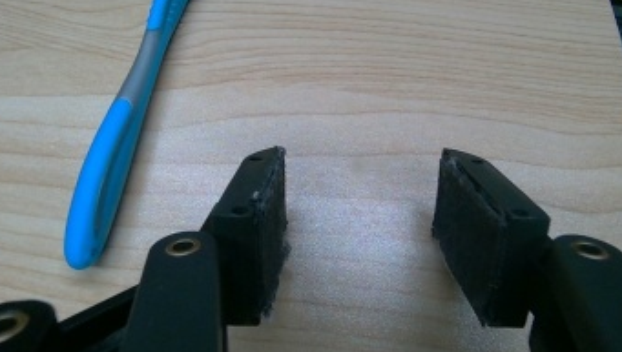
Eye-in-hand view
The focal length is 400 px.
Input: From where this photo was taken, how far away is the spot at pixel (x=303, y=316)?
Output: 10.0cm
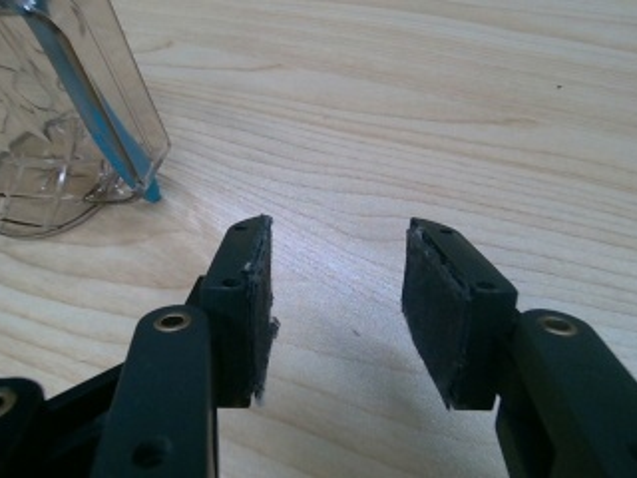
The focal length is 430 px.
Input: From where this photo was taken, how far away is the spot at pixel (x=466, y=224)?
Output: 15.2cm
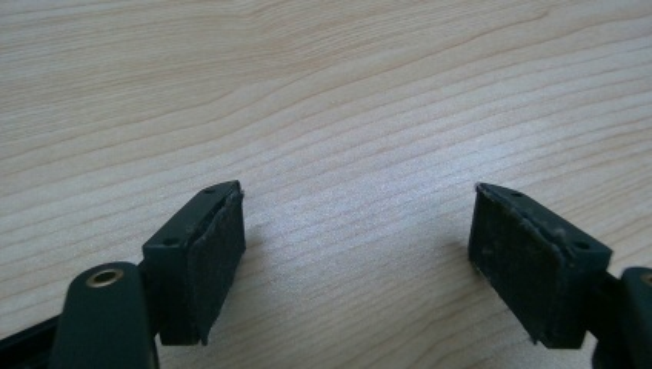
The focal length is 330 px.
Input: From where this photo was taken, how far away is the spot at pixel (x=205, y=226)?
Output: 7.1cm
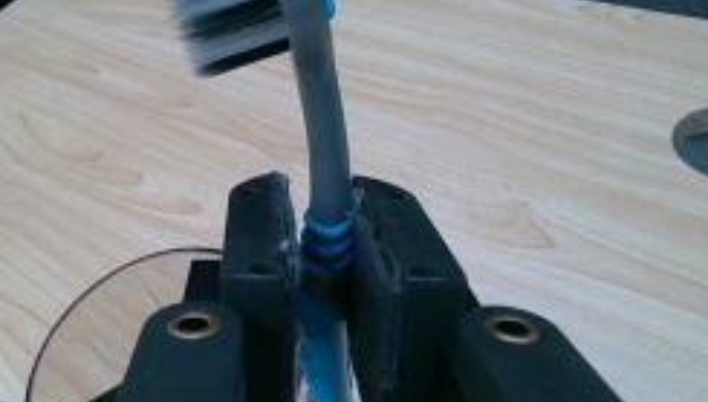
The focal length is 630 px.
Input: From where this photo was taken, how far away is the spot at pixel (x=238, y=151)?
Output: 35.6cm
